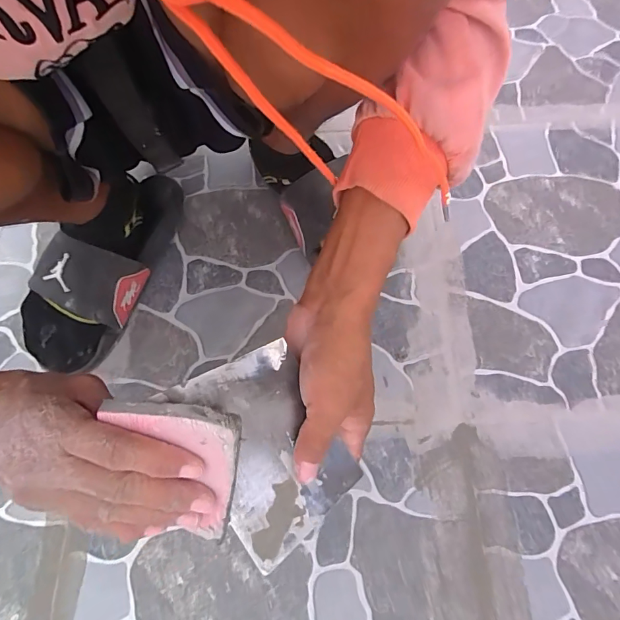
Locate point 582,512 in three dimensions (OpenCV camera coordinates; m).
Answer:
(0.257, 0.191, 0.394)

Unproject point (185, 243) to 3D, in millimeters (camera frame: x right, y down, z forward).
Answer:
(-155, -83, 520)

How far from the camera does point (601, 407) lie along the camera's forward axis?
43.1 cm

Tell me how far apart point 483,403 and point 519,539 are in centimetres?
12.6

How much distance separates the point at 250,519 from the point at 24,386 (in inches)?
6.33

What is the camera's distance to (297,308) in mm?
290

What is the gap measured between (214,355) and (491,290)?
1.061 ft

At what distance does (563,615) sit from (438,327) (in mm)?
279

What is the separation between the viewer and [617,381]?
1.432ft

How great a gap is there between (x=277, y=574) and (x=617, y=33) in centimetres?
82.1

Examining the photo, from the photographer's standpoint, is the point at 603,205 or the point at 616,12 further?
the point at 616,12

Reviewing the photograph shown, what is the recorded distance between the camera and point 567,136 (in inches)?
21.31

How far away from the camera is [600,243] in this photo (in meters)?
0.492

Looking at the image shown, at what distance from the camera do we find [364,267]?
277 mm

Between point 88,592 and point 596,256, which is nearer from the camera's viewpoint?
point 88,592

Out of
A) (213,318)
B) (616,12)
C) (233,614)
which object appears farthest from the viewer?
(616,12)

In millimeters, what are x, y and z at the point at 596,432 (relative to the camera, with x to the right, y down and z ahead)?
(288, 123, 420)

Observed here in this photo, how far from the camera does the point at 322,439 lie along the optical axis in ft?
0.881

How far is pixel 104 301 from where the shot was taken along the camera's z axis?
1.443 ft

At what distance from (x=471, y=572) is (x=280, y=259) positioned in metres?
0.373

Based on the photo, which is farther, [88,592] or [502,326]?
[502,326]

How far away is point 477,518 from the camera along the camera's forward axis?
1.303 feet

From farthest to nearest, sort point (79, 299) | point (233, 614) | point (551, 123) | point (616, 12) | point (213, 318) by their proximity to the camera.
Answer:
point (616, 12) > point (551, 123) > point (213, 318) > point (79, 299) > point (233, 614)
